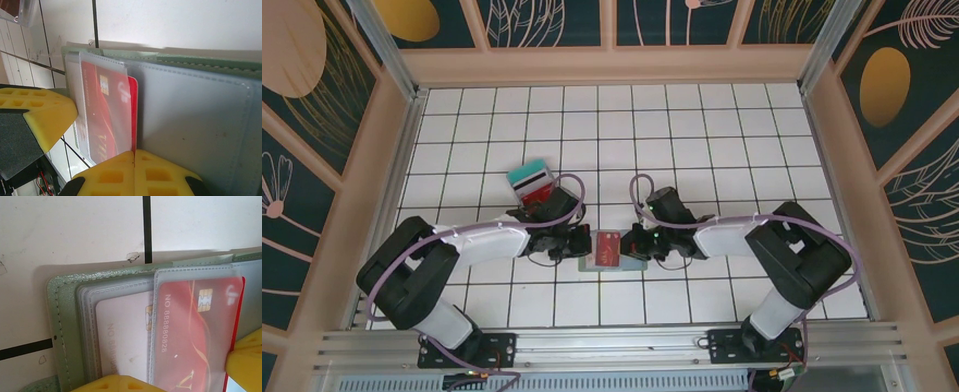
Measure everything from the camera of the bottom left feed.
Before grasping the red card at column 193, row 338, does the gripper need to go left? no
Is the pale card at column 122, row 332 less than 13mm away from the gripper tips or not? no
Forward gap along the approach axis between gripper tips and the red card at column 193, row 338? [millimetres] Approximately 22mm.
